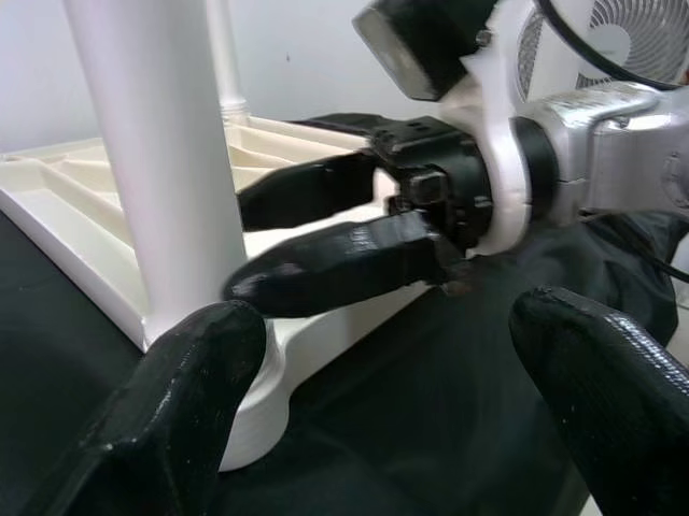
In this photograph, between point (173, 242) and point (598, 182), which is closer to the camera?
point (173, 242)

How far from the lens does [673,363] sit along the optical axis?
0.213 feet

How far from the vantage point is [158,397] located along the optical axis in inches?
2.43

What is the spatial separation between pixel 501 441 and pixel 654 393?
0.471ft

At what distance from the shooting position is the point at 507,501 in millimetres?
180

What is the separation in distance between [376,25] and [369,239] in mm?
84

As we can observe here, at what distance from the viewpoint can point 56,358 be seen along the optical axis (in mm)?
211

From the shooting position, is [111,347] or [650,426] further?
[111,347]

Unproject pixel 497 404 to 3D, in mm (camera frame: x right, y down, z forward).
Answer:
(69, 68, 202)

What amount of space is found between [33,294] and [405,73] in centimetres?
24.5

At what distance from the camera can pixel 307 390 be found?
206 mm

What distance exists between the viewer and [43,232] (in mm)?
303

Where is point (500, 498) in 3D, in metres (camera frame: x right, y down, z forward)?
(0.062, 0.099, 0.179)

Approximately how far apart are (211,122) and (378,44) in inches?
3.06

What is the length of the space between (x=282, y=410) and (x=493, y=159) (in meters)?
0.13

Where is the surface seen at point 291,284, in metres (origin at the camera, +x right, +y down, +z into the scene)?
(-0.017, 0.008, 0.129)

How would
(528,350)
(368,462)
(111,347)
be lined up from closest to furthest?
(528,350)
(368,462)
(111,347)

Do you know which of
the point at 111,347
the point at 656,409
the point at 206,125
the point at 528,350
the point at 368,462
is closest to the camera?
the point at 656,409

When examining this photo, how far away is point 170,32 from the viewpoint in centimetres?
11.2

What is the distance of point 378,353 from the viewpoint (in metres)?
0.23

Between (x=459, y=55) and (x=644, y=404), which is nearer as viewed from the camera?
(x=644, y=404)

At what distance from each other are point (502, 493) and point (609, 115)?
16.0cm

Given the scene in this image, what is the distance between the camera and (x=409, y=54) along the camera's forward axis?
0.16 m
